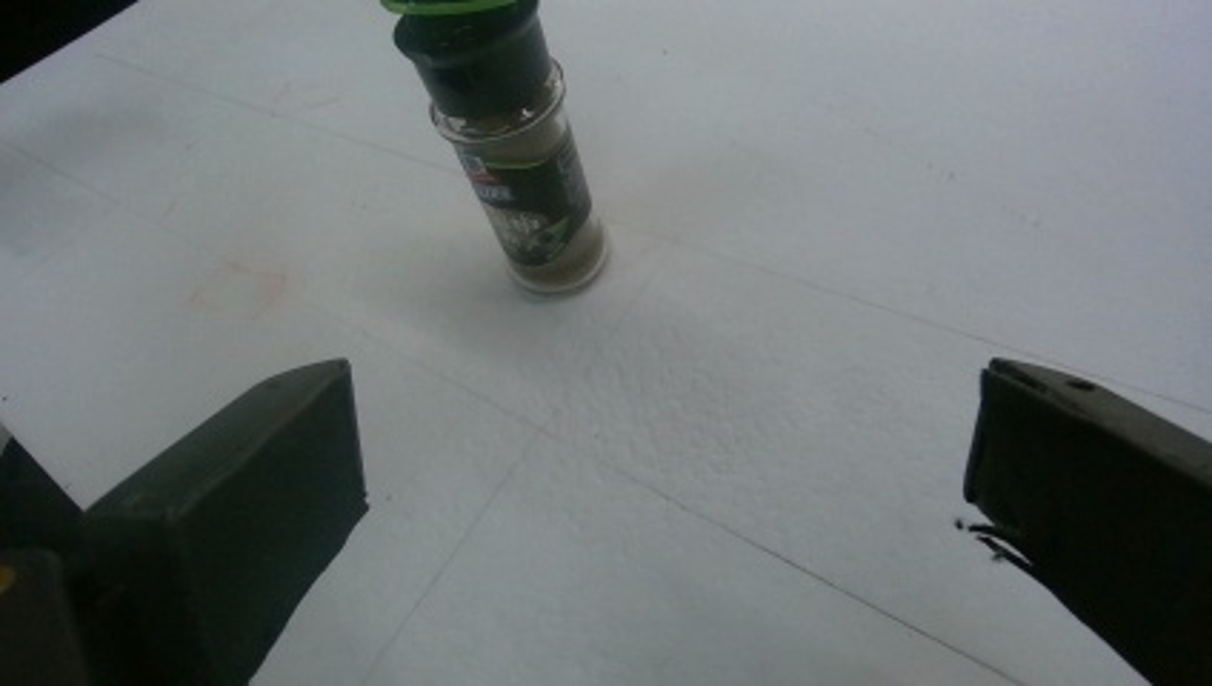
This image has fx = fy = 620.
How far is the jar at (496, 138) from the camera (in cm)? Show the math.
Real size ≈ 3.5 cm
Edges: (456, 153), (566, 114)
Apparent size = √((566 - 456)² + (153 - 114)²) = 117 px
Depth = focal length · real size / apparent size = 620 · 3.5 / 117 = 18.5 cm
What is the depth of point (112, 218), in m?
0.335
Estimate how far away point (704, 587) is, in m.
0.172
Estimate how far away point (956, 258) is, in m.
0.215
